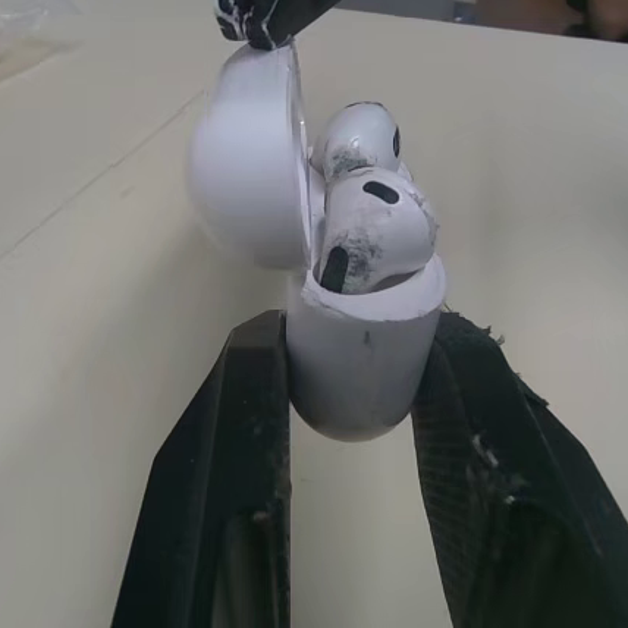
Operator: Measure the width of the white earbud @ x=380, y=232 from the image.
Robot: 1.3 centimetres
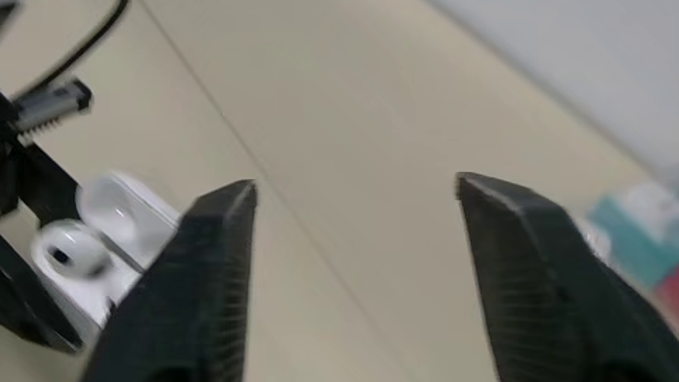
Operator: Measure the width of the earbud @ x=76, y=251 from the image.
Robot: 1.7 centimetres
